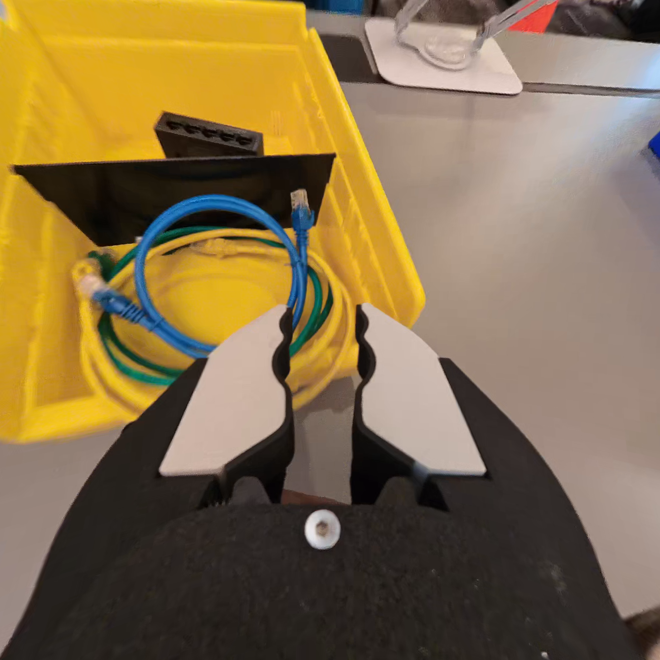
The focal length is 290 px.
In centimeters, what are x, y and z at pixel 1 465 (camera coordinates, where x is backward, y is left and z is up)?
(-17.5, 20.2, -8.3)

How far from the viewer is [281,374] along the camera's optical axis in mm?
101

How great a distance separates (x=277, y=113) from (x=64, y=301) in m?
0.265

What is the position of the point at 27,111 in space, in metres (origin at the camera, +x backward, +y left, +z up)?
(-0.186, 0.199, 0.144)

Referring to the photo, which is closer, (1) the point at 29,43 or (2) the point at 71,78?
(1) the point at 29,43

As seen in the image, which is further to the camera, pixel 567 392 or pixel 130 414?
pixel 567 392

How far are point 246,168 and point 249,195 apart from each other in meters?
0.025

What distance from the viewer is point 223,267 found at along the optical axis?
24.6 centimetres

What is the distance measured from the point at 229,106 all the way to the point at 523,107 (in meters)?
0.417

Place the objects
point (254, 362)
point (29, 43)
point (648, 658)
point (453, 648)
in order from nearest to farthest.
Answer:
point (453, 648)
point (254, 362)
point (29, 43)
point (648, 658)

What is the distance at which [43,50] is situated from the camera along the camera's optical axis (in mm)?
215

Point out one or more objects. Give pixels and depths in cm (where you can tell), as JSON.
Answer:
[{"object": "blue cord", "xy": [221, 204]}, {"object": "black divider", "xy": [176, 186], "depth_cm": 20.2}, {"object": "yellow cord", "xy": [95, 372]}, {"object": "black switch", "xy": [206, 137], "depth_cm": 23.0}, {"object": "yellow bin", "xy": [359, 164], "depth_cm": 18.1}, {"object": "green cord", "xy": [318, 294]}]

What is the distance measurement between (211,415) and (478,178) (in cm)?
39.8

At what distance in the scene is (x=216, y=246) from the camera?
0.235 m

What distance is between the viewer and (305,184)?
8.98 inches

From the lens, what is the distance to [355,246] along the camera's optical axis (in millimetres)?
201

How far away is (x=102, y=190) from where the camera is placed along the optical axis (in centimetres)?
18.9

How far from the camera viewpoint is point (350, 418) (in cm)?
21.8
